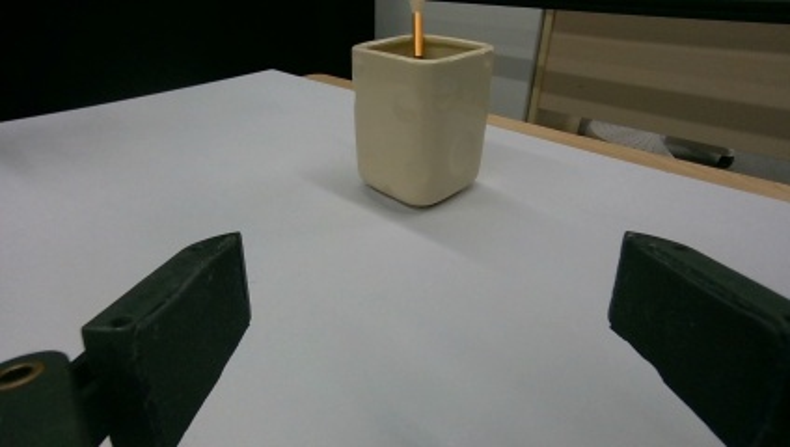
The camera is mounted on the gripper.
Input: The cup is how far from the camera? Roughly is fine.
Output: 25 cm
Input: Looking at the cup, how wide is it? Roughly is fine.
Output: 9 cm
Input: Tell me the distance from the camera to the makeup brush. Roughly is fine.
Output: 30 cm
